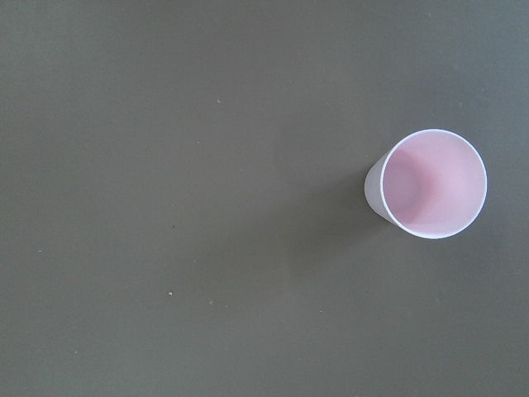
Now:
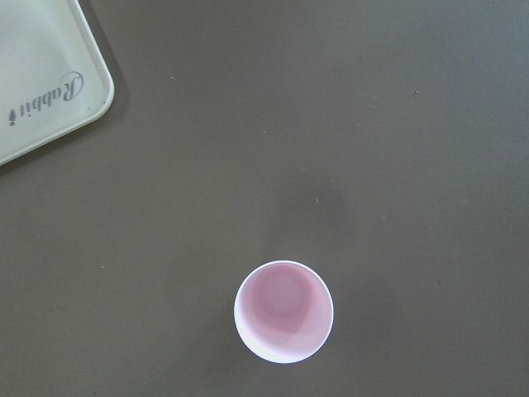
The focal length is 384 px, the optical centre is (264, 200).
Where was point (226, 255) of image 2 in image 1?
[350, 130]
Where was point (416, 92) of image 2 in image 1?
out of view
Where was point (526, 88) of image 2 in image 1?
out of view
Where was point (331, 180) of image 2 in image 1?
[483, 86]
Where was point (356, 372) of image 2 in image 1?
[446, 288]
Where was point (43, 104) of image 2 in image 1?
out of view
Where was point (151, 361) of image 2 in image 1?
[241, 213]
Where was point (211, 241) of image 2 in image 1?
[338, 110]
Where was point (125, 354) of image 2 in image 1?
[216, 199]
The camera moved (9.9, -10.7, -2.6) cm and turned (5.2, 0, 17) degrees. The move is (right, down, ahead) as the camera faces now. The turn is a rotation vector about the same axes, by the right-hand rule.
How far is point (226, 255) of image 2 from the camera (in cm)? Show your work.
In image 1: (350, 130)
Lens distortion: small
With the camera's turn undone = (350, 130) rotated by (-5.2, 0, -17) degrees = (330, 143)
Parallax in y = 143 - 255 = -112 px
Pixels from centre = 143 - 200 = -57 px
Depth = (focal length × move down - pixels from centre × move ahead) / parallax = (384 × (-10.7) - (-57) × (-2.6)) / (-112) = (-4108.8 - 148.2) / (-112) = -4257 / (-112) = 38.0 cm
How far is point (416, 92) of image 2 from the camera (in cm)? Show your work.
In image 1: out of view, so can't triangulate
Depth by eye ≈ 39.8 cm
